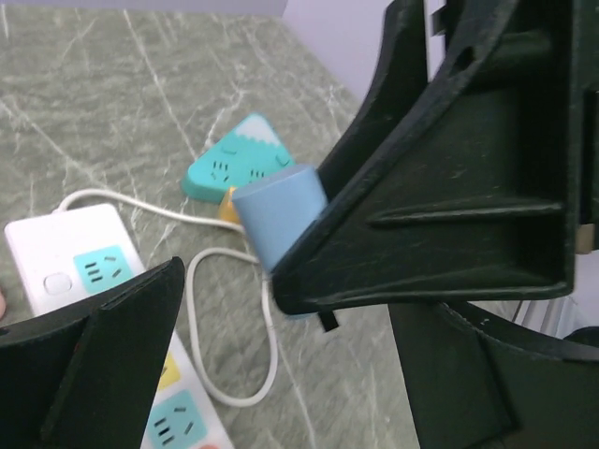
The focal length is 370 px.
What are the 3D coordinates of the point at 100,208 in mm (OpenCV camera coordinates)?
(-166, -16, 305)

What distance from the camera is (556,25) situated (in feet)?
0.277

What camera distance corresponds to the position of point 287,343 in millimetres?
346

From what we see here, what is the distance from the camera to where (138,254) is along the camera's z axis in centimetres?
29.8

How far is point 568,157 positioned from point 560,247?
2.3 cm

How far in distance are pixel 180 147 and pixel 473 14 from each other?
0.383m

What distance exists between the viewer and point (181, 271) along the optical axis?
0.491 feet

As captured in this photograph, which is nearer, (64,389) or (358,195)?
(64,389)

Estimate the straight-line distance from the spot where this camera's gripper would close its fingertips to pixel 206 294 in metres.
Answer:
0.209

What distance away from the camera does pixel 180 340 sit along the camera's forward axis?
10.80 inches

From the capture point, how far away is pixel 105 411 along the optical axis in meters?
0.091

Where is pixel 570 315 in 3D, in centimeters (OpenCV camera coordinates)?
(45.2, 14.8, 60.2)

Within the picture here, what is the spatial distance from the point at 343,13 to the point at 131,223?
0.584m

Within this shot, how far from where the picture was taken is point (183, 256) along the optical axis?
349mm

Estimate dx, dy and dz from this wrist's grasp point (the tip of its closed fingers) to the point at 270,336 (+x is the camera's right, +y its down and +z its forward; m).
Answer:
(-0.019, 0.082, 0.185)

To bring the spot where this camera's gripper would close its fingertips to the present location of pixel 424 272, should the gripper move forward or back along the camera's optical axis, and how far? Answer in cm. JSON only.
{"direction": "back", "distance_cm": 4.7}

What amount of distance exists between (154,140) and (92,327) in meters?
0.371

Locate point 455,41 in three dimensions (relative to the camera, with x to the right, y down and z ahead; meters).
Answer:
(0.041, -0.049, 0.095)

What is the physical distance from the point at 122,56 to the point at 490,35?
0.508 meters

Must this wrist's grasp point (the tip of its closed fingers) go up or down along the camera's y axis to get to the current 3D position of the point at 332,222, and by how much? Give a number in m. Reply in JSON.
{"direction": "up", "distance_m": 0.019}

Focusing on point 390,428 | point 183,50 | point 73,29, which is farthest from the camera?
point 183,50

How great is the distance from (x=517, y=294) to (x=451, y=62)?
6.3 cm

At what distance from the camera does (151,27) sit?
53.8cm

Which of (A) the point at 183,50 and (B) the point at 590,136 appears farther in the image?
(A) the point at 183,50

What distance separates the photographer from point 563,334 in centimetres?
56.1

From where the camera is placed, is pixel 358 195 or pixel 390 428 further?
pixel 390 428

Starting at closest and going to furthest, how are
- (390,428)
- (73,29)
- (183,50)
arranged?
(390,428)
(73,29)
(183,50)
